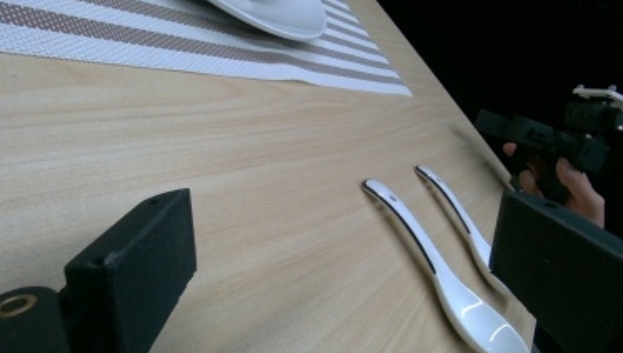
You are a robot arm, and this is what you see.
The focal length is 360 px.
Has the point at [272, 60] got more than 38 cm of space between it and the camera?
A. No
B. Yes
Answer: A.
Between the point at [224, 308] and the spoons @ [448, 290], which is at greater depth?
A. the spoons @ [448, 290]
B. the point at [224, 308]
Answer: A.
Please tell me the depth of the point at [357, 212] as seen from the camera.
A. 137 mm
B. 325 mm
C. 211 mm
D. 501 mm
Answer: C.
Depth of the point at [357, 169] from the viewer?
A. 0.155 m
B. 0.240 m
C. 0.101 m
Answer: B.
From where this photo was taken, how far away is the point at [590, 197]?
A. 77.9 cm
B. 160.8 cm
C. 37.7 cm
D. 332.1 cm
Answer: C.
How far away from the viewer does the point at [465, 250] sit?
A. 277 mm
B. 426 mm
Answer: A.
